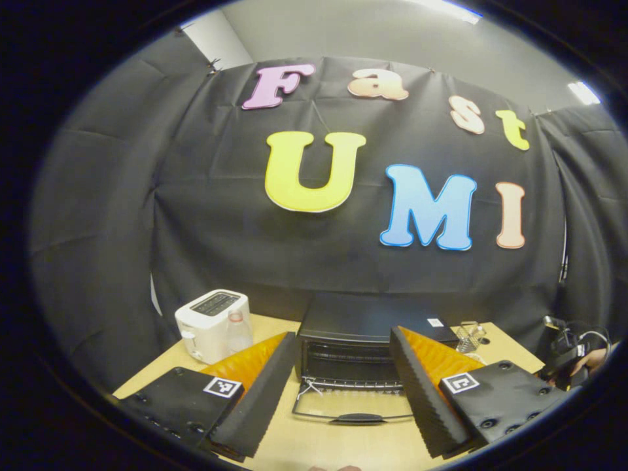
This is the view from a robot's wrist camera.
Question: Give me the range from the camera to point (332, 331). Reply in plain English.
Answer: The camera is separated from point (332, 331) by 38 centimetres.

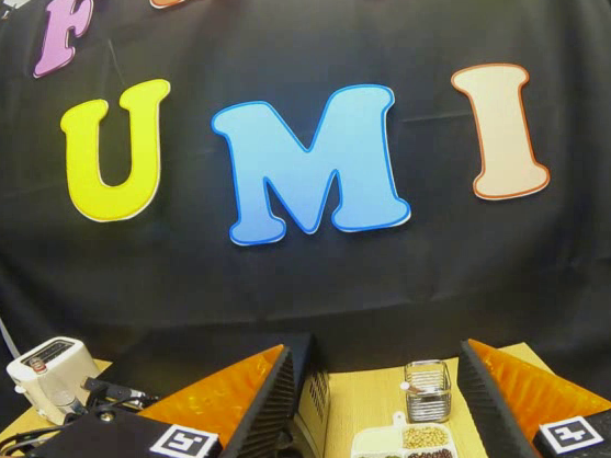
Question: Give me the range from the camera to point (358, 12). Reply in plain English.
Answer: The camera is separated from point (358, 12) by 55 centimetres.

